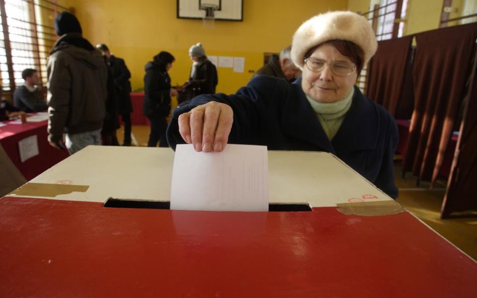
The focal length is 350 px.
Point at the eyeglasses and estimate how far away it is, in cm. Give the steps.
Location: (333, 66)
Edges: (305, 63), (355, 69)
Span in pixels = √((355 − 305)² + (69 − 63)²) = 50 px
Real span ≈ 13.7 cm
Depth = focal length × real span / span in pixels = 350 × 13.7 / 50 = 95.9 cm
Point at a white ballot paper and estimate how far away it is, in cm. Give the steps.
Location: (221, 179)
Edges: (172, 181), (267, 177)
Span in pixels = √((267 − 172)² + (181 − 177)²) = 95 px
Real span ≈ 14.4 cm
Depth = focal length × real span / span in pixels = 350 × 14.4 / 95 = 53.1 cm
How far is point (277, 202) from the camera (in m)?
0.54
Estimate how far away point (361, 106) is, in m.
0.94
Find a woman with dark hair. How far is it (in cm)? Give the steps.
Location: (304, 104)
Edges: (169, 124), (381, 106)
Span in pixels = √((381 − 169)² + (124 − 106)²) = 213 px
Real span ≈ 56.6 cm
Depth = focal length × real span / span in pixels = 350 × 56.6 / 213 = 93.0 cm
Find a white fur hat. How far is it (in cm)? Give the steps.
Location: (332, 31)
Edges: (293, 38), (372, 29)
Span in pixels = √((372 − 293)² + (38 − 29)²) = 80 px
Real span ≈ 20.5 cm
Depth = focal length × real span / span in pixels = 350 × 20.5 / 80 = 89.7 cm
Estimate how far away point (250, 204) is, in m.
0.52
